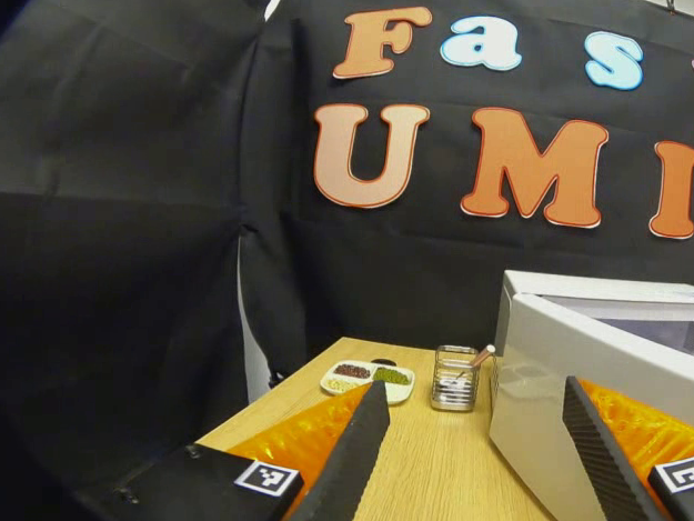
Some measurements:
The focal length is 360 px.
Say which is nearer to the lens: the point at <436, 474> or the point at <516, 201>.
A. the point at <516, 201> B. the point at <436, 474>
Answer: B
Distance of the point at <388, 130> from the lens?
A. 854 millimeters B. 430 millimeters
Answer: A
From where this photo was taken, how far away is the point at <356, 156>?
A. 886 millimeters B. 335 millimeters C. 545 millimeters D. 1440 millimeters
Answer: A
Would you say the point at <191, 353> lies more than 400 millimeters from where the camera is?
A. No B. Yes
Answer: B
